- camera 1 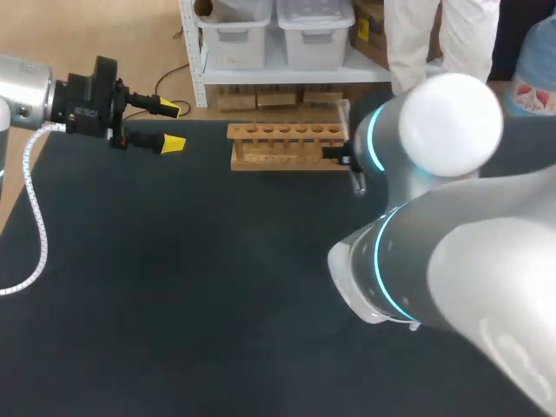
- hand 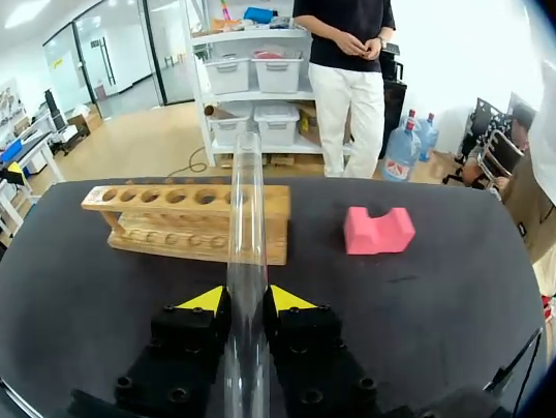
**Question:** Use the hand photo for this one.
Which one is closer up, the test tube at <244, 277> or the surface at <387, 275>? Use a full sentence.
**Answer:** The nearer to the camera, of the test tube at <244, 277> and the surface at <387, 275>, is the test tube at <244, 277>.

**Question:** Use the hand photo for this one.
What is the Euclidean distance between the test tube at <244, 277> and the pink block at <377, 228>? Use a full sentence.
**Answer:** Taking depth into account, the test tube at <244, 277> and the pink block at <377, 228> are 7.9 inches apart.

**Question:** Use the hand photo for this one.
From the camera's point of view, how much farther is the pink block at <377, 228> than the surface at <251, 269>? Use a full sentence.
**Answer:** Relative to the surface at <251, 269>, the pink block at <377, 228> is further back by 5.6 inches.

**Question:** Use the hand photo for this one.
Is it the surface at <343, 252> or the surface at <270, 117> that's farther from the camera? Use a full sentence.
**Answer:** From the camera's viewpoint, the farther of the surface at <343, 252> and the surface at <270, 117> is the surface at <270, 117>.

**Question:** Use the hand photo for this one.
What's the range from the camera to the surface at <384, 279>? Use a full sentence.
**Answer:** The surface at <384, 279> appears at a camera distance of 8.7 inches.

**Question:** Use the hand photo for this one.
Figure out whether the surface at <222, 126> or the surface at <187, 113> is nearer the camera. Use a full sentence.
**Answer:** Of the surface at <187, 113> and the surface at <222, 126>, the lower depth value goes to the surface at <222, 126>.

